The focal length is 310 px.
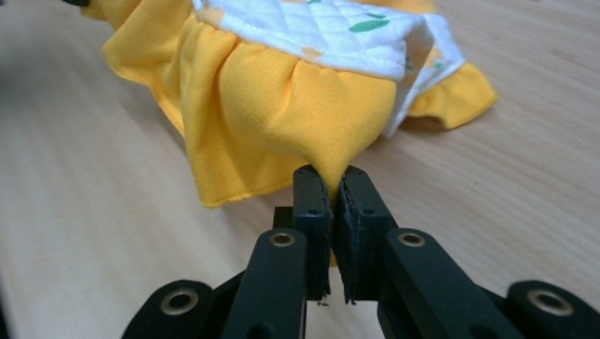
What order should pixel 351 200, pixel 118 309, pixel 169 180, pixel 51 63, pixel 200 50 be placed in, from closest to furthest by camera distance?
pixel 351 200 → pixel 200 50 → pixel 118 309 → pixel 169 180 → pixel 51 63

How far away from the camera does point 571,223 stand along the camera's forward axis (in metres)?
0.151

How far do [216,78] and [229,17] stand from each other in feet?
0.080

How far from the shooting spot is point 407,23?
0.120 meters

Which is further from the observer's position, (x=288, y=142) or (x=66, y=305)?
(x=66, y=305)

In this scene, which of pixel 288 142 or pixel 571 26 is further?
pixel 571 26

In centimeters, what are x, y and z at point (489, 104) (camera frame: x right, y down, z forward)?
(11.7, -4.0, 19.1)

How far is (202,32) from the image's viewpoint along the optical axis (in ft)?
0.381

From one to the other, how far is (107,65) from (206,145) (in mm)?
221

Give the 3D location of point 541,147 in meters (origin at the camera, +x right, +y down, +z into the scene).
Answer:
(0.138, -0.013, 0.177)

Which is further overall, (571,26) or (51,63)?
(51,63)

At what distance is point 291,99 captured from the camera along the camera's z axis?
0.321 ft

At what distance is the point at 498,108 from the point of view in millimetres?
195

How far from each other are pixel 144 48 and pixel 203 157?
10.3cm

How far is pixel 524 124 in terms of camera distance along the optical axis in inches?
7.35

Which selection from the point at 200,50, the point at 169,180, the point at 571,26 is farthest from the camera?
the point at 571,26

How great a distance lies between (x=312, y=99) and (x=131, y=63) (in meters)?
0.147

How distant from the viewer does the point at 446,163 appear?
0.585 feet

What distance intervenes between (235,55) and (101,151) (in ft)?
0.543

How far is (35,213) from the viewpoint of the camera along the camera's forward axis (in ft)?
0.632

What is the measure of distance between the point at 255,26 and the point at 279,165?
0.178 feet

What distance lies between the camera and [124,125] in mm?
227

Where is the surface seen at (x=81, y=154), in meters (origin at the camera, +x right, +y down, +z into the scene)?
(-0.152, -0.010, 0.216)
